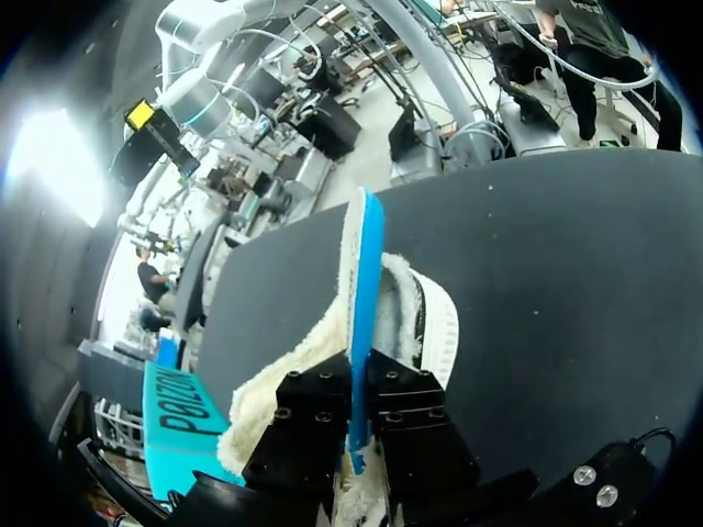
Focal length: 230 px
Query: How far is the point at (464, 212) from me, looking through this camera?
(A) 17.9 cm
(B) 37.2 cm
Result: (A) 17.9 cm
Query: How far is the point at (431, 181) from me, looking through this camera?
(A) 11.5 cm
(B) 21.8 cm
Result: (B) 21.8 cm
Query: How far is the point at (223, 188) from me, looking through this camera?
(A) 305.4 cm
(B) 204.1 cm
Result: (A) 305.4 cm
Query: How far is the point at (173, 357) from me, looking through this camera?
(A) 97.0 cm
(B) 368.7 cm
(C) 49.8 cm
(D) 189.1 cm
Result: (A) 97.0 cm
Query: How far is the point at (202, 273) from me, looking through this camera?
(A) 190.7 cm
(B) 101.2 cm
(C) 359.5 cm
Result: (B) 101.2 cm
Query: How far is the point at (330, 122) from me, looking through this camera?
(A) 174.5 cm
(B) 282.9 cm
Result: (A) 174.5 cm
